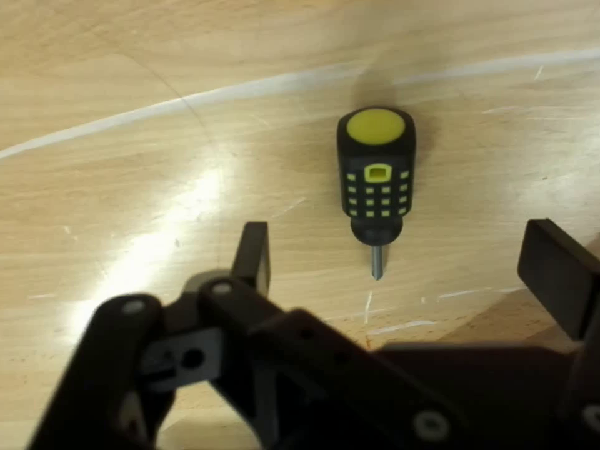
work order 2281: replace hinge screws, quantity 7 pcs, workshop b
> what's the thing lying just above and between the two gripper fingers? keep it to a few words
a stubby screwdriver
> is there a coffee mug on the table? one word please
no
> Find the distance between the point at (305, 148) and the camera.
20.5 centimetres.
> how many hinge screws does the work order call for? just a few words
7 pcs
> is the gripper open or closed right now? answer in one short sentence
the gripper is open.
